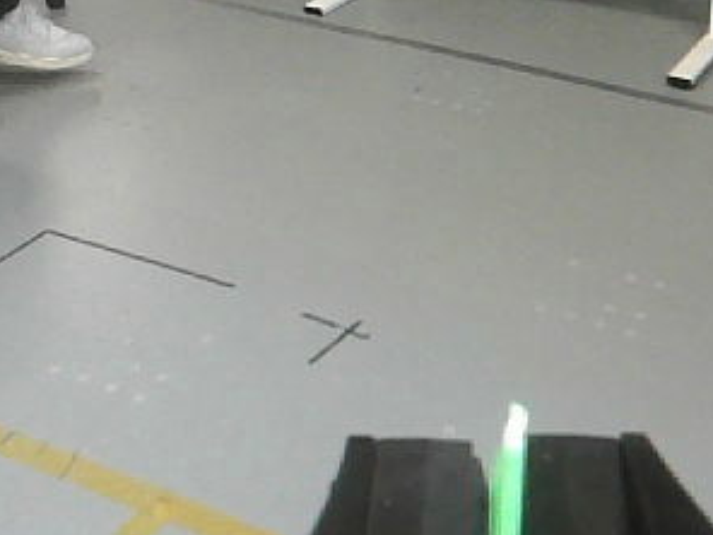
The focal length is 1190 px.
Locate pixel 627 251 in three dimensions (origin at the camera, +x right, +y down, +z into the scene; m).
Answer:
(0.483, -0.027, 2.084)

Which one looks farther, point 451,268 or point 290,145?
point 290,145

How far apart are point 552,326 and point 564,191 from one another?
464 millimetres

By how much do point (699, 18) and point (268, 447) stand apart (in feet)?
6.334

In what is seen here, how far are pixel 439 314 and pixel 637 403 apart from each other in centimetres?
37.0

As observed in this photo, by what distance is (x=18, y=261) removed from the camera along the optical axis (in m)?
2.137

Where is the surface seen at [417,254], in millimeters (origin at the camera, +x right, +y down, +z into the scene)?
(109, -24, 2109)

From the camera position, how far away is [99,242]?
85.86 inches

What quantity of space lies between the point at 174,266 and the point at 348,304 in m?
0.327

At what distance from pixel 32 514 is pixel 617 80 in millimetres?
1689

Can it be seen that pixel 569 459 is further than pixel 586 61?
No

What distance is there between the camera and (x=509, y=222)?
7.177 feet

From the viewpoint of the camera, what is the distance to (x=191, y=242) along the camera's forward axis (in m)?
2.169

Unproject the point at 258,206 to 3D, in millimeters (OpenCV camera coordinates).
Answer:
(-181, -117, 2271)

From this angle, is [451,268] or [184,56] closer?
[451,268]

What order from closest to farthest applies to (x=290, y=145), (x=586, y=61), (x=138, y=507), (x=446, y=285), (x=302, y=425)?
(x=138, y=507)
(x=302, y=425)
(x=446, y=285)
(x=290, y=145)
(x=586, y=61)

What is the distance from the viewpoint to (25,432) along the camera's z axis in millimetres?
1741

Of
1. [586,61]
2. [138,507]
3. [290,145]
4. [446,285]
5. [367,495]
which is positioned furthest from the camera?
[586,61]

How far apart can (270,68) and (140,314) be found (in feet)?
3.398

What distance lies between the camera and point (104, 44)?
9.805 ft

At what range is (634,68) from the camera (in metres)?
2.787

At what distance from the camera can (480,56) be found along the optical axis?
287.3 centimetres

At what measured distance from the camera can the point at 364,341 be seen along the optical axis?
1893mm
